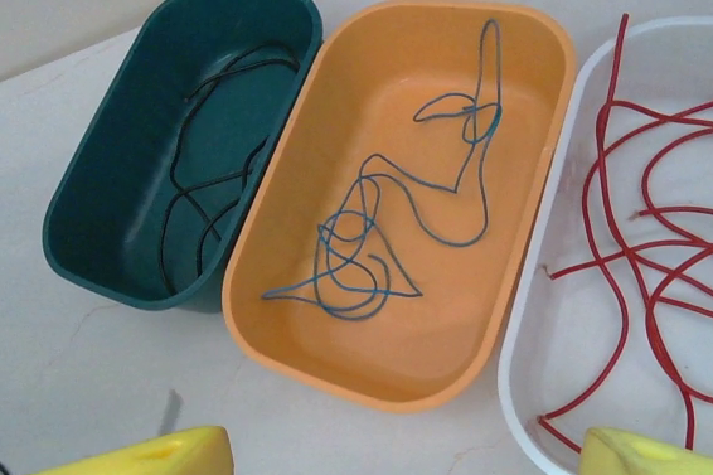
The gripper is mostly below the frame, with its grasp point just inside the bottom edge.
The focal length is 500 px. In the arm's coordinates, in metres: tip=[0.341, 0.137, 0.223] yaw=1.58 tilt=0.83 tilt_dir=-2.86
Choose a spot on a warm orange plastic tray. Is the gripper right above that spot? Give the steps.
Warm orange plastic tray: at (399, 53)
Going straight down, the gripper lands at: (507, 446)
Offset right in the picture ≈ -0.054 m
Offset up in the picture ≈ 0.262 m
Picture right, in the arm's axes = (cos(yaw), sin(yaw)) = (cos(1.58), sin(1.58)) = (-0.009, 1.000)
Picture up, in the arm's axes = (-sin(yaw), cos(yaw)) = (-1.000, -0.009)
Move = offset right × picture right + offset up × picture up = -0.054 × (-0.009, 1.000) + 0.262 × (-1.000, -0.009) = (-0.262, -0.056) m
Goal = tip + move = (0.341, 0.137) + (-0.262, -0.056) = (0.079, 0.081) m
Distance to move = √((-0.262)² + (-0.056)²) = 0.268 m
Lined up (within 0.02 m)? 0.268 ≥ 0.02, so no
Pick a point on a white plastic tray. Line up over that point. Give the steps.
White plastic tray: at (685, 62)
Going straight down, the gripper lands at: (507, 446)
Offset right in the picture ≈ 0.116 m
Offset up in the picture ≈ 0.203 m
Picture right, in the arm's axes = (cos(yaw), sin(yaw)) = (cos(1.58), sin(1.58)) = (-0.009, 1.000)
Picture up, in the arm's axes = (-sin(yaw), cos(yaw)) = (-1.000, -0.009)
Move = offset right × picture right + offset up × picture up = 0.116 × (-0.009, 1.000) + 0.203 × (-1.000, -0.009) = (-0.204, 0.114) m
Goal = tip + move = (0.341, 0.137) + (-0.204, 0.114) = (0.137, 0.251) m
Distance to move = √((-0.204)² + 0.114²) = 0.234 m
Lined up before moving (within 0.02 m)? 0.234 ≥ 0.02, so no
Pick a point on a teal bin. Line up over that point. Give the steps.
Teal bin: at (151, 200)
Going straight down, the gripper lands at: (507, 446)
Offset right in the picture ≈ -0.278 m
Offset up in the picture ≈ 0.193 m
Picture right, in the arm's axes = (cos(yaw), sin(yaw)) = (cos(1.58), sin(1.58)) = (-0.009, 1.000)
Picture up, in the arm's axes = (-sin(yaw), cos(yaw)) = (-1.000, -0.009)
Move = offset right × picture right + offset up × picture up = -0.278 × (-0.009, 1.000) + 0.193 × (-1.000, -0.009) = (-0.190, -0.280) m
Goal = tip + move = (0.341, 0.137) + (-0.190, -0.280) = (0.151, -0.143) m
Distance to move = √((-0.190)² + (-0.280)²) = 0.338 m
Lined up before moving (within 0.02 m)? 0.338 ≥ 0.02, so no
